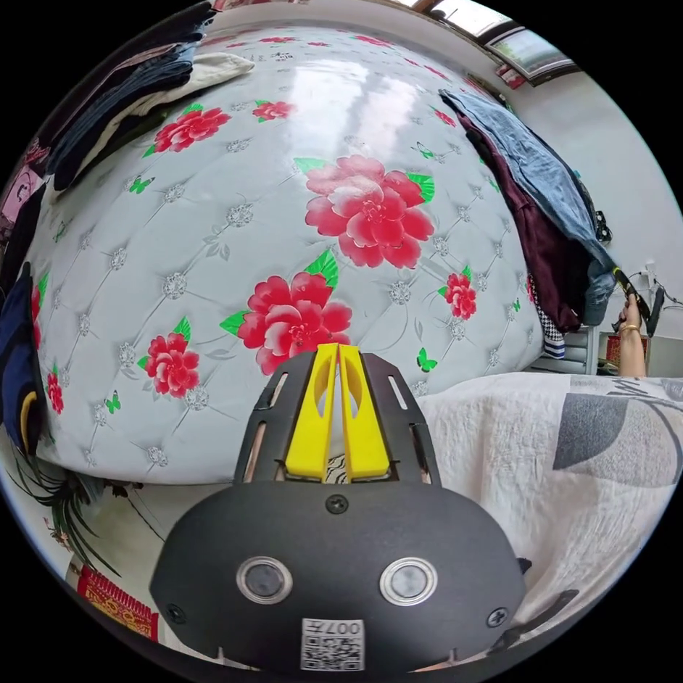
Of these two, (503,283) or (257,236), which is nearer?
(257,236)

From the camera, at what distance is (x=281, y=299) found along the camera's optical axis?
22.6 centimetres

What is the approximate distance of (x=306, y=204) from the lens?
228 mm

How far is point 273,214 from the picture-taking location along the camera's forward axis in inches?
8.59

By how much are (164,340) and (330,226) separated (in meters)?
0.250

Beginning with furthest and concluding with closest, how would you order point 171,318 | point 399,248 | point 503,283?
point 503,283
point 399,248
point 171,318

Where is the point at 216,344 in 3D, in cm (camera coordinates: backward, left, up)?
(-20.8, 14.3, -0.3)

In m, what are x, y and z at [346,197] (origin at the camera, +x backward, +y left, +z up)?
(-0.241, -0.006, 0.197)

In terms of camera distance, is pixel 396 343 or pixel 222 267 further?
pixel 396 343

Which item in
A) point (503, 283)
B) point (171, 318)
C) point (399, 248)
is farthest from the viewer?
point (503, 283)

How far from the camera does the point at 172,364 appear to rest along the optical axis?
7.63 inches

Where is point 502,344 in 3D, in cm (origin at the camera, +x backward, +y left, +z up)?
(-33.2, -31.9, -0.5)

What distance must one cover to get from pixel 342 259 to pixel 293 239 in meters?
0.065

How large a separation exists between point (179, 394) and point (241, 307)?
0.132 metres

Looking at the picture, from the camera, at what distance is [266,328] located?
22.3 centimetres

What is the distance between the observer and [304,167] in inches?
8.81

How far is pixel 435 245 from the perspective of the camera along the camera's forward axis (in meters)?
0.280

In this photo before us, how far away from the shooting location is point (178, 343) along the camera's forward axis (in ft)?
0.642

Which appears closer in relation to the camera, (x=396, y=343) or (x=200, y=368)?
(x=200, y=368)

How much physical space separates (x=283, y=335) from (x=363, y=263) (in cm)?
13.4

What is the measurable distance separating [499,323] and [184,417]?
53.6 cm

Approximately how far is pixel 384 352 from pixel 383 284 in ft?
0.292

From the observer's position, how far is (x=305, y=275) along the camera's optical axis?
23.2 centimetres
